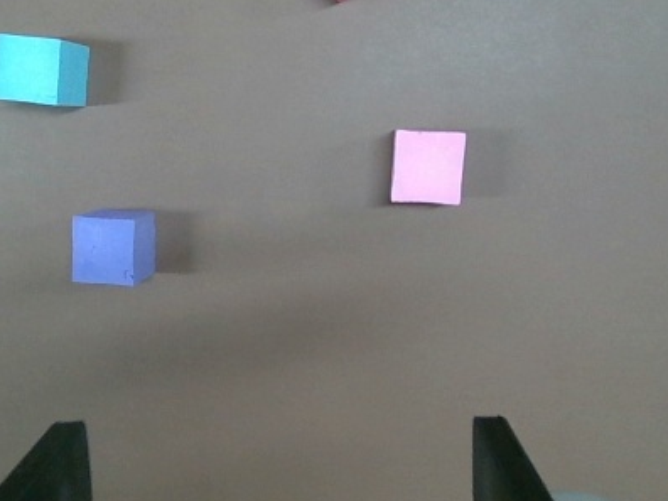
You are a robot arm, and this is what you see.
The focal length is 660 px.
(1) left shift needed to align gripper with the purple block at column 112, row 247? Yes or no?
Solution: yes
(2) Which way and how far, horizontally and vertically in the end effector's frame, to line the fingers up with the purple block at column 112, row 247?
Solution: left 0.171 m / down 0.037 m
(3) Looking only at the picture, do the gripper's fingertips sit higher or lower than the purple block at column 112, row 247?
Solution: lower
